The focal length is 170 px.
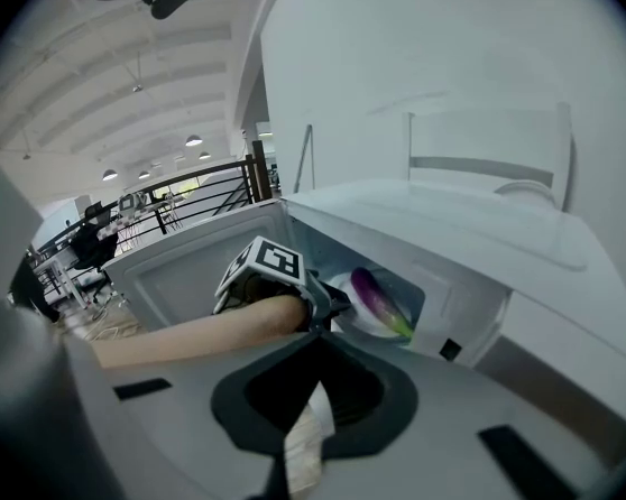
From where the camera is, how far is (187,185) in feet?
8.51

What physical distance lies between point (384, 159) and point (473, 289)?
48.4cm

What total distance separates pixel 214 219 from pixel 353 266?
31.5 centimetres

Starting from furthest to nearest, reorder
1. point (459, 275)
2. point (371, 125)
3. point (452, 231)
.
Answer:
point (371, 125), point (452, 231), point (459, 275)

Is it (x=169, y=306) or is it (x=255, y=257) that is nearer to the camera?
(x=255, y=257)

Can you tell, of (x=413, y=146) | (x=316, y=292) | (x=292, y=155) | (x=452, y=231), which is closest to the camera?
(x=452, y=231)

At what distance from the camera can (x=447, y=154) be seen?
0.26 metres

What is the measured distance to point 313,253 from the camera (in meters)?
0.37

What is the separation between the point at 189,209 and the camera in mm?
2140

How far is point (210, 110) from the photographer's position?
3488 millimetres

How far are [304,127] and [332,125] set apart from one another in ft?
0.86

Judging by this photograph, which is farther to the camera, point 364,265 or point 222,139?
point 222,139

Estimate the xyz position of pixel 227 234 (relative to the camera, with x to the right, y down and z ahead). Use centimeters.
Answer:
(-14.6, -2.5, 27.3)

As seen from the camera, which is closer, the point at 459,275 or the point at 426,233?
the point at 459,275

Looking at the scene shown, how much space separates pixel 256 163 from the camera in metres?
2.19

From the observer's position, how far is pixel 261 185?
2.35 m

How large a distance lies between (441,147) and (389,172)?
173 mm

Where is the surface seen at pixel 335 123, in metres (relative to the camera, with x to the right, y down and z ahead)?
(0.084, -0.485, 0.555)

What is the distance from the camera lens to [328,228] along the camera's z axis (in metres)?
0.19

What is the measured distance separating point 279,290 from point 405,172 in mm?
403

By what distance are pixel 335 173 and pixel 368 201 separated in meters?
0.54

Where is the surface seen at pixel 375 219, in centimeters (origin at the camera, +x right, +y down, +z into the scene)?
(5.3, -2.6, 13.7)

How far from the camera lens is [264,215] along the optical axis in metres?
0.29
